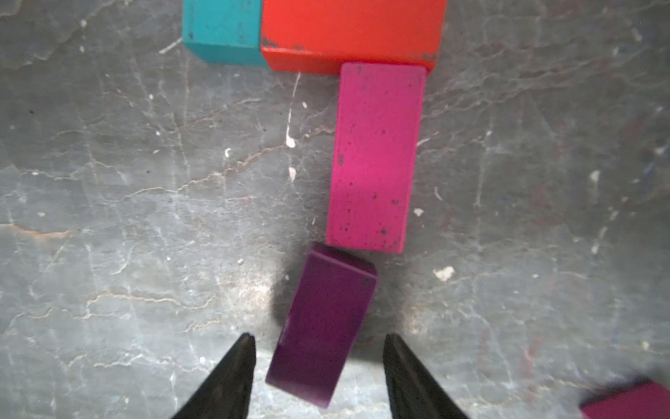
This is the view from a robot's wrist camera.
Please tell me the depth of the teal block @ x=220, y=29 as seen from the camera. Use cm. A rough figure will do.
8 cm
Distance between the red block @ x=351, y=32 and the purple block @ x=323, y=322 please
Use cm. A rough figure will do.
10 cm
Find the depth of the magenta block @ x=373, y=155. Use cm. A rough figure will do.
8 cm
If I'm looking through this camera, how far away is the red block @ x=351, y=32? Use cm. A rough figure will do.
8 cm
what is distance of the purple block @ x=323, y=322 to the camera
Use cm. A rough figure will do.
9 cm
